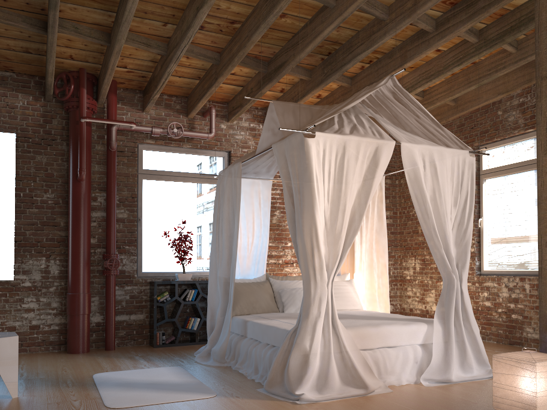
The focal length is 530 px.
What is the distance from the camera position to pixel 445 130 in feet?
16.0

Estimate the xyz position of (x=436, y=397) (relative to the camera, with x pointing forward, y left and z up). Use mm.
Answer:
(3916, -1263, -1486)

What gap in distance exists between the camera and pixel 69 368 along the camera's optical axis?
17.7 ft

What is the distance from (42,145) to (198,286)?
8.44ft

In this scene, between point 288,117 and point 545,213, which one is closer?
point 545,213

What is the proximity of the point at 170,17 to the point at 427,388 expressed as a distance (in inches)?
167

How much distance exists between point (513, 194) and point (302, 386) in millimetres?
4306

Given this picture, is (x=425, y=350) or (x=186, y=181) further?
(x=186, y=181)

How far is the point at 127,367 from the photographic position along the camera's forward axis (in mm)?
5400

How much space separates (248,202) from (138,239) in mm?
1748

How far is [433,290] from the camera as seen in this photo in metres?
7.86

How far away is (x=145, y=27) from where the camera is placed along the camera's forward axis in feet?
18.5

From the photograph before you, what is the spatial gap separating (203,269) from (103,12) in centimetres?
352

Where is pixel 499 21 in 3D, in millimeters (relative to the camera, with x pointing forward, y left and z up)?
(5450, -2294, 1861)

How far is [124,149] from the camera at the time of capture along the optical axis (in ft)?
23.5

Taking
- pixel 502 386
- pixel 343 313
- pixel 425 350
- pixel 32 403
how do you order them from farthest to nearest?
pixel 343 313
pixel 425 350
pixel 32 403
pixel 502 386

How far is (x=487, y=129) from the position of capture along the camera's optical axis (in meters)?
7.10

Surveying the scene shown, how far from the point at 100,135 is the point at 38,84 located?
2.98 ft

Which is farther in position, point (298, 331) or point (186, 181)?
point (186, 181)

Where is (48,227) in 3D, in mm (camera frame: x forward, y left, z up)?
(6677, 2751, -290)

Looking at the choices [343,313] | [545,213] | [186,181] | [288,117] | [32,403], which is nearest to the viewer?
[545,213]

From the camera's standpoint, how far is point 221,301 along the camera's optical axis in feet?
19.0

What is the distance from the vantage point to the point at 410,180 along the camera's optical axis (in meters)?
4.64
